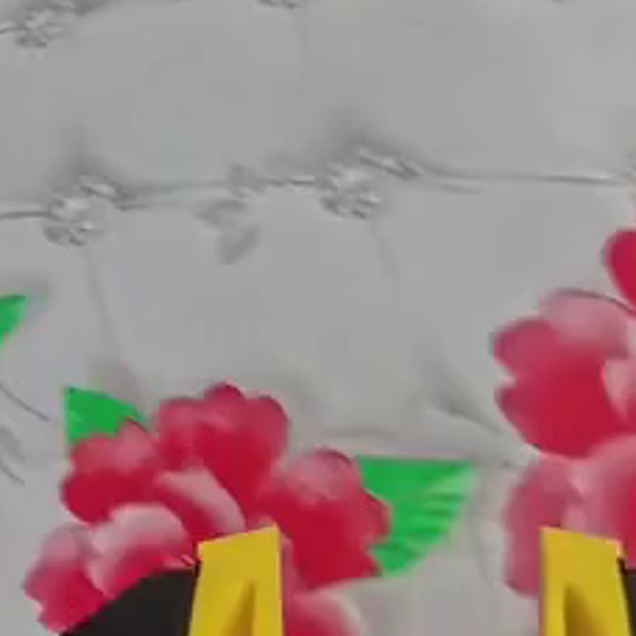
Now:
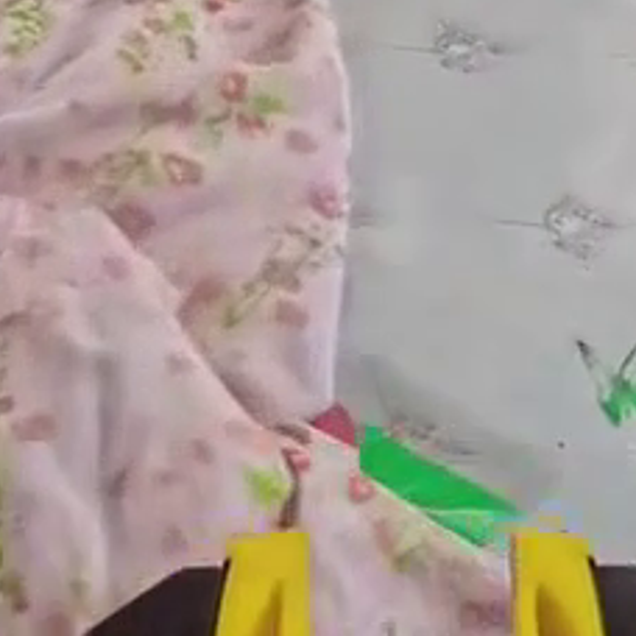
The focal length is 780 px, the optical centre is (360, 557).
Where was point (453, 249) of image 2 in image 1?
out of view
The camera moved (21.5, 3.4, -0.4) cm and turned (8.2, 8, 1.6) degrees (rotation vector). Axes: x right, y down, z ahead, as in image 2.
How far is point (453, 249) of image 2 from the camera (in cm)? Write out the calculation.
In image 1: out of view, so can't triangulate
Depth ≈ 31.9 cm
